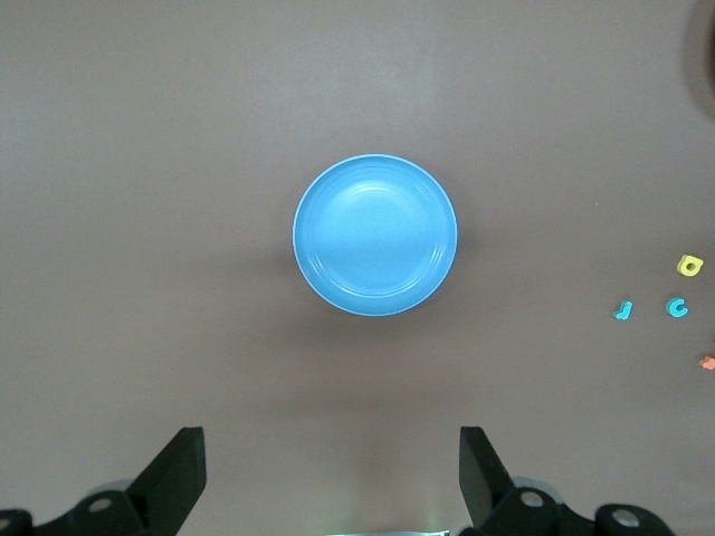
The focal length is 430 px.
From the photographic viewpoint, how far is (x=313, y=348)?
0.579m

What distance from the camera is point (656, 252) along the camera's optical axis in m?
0.549

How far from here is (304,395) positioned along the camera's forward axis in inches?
23.48

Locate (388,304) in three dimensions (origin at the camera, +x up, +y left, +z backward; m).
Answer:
(-0.040, -0.034, -0.548)

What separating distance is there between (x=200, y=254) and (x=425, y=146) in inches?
12.15

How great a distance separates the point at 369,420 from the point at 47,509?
0.507 meters

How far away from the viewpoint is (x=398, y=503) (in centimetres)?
64.4

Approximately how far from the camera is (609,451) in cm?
62.2

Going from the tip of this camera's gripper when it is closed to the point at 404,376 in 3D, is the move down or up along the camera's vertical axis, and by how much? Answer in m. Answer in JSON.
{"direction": "down", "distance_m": 0.079}

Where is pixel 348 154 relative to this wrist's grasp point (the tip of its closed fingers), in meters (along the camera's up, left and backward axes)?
(0.204, 0.005, -0.354)

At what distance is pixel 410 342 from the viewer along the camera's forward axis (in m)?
0.578

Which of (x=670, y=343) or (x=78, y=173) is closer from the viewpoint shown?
(x=78, y=173)

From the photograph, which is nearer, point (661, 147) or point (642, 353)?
point (661, 147)

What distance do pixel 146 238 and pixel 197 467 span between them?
0.465 metres

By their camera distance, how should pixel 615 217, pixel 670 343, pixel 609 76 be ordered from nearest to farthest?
1. pixel 609 76
2. pixel 615 217
3. pixel 670 343

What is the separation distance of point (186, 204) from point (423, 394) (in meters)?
0.399

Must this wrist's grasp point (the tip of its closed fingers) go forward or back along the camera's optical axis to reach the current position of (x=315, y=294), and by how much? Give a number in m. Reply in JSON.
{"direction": "forward", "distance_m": 0.396}

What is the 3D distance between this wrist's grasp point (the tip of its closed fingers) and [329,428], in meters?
0.473

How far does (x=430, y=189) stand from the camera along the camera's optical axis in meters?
0.513

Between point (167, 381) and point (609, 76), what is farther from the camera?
point (167, 381)

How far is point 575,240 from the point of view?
0.544 m

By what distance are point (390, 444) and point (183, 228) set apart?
408 mm

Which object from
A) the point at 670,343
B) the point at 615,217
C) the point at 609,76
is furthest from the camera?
the point at 670,343

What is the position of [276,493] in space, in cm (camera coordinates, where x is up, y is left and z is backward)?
(-32.7, 12.6, -63.9)

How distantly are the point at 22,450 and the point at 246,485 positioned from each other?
323 millimetres

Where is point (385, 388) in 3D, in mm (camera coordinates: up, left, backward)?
(-158, -34, -594)

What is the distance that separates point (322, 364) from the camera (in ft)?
1.918
